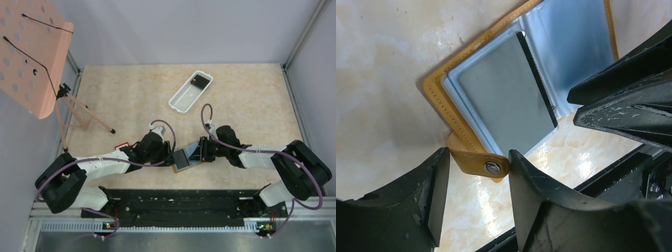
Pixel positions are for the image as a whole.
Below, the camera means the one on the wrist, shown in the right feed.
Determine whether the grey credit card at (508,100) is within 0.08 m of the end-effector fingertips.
yes
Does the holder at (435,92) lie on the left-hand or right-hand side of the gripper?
Going by the photo, left.
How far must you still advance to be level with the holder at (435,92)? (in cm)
It's 2.4 cm.
